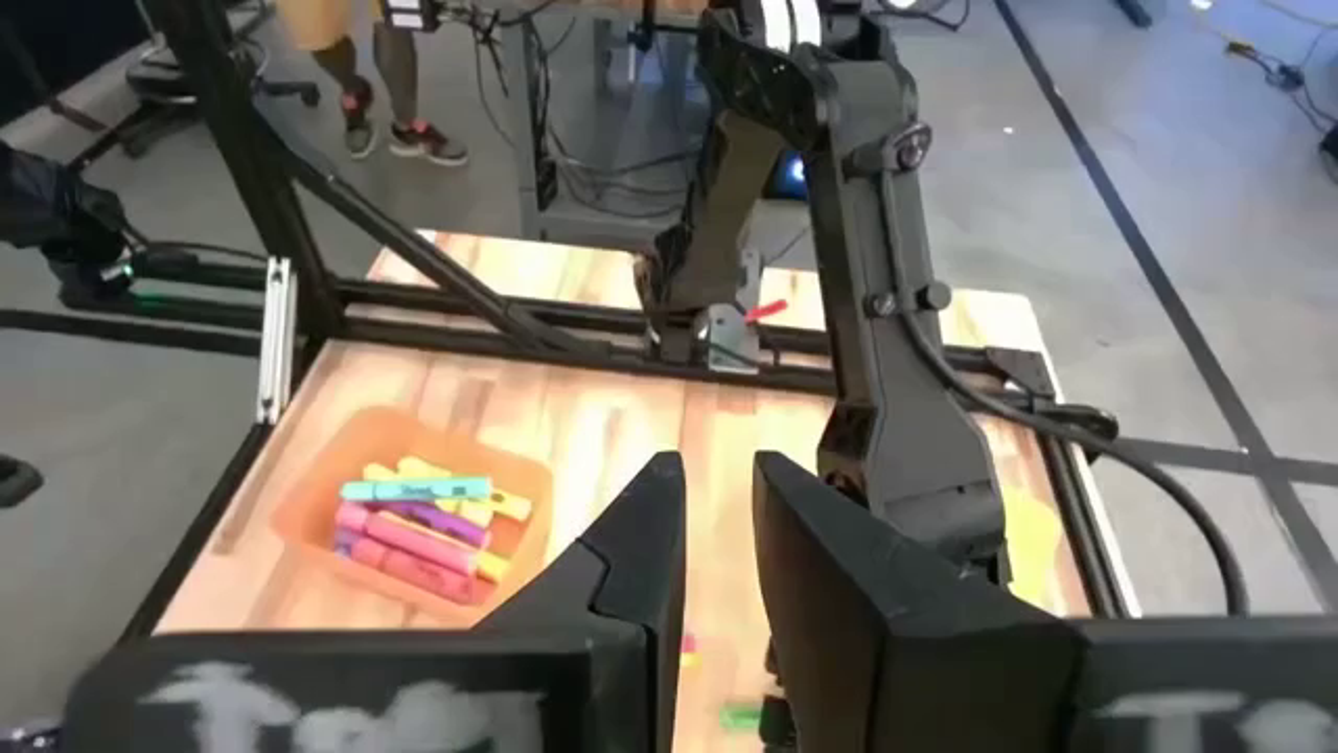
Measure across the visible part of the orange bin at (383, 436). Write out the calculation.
True size: about 13.6 cm
Opposite edges: (384, 592), (457, 434)
Size in the image = sqrt((457 - 384)^2 + (592 - 434)^2) = 174 px
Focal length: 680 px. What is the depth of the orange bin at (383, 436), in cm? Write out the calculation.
Depth = focal length * true size / size in the image = 680 * 13.6 / 174 = 53.1 cm
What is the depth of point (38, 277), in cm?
190.5
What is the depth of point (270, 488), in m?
0.584
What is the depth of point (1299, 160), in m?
2.786
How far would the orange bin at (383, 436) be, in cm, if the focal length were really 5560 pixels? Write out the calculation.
Depth = focal length * true size / size in the image = 5560 * 13.6 / 174 = 434.6 cm
